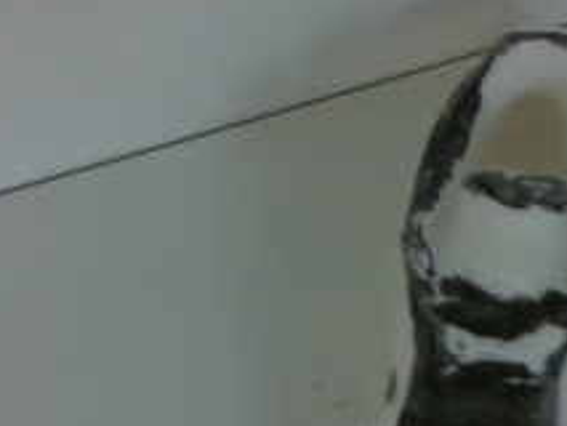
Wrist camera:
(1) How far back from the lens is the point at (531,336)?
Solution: 261 mm
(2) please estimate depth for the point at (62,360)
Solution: 354 mm
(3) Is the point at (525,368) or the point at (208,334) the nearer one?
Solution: the point at (525,368)
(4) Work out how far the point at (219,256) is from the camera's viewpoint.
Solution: 356 mm
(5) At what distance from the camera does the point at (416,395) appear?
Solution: 276 mm
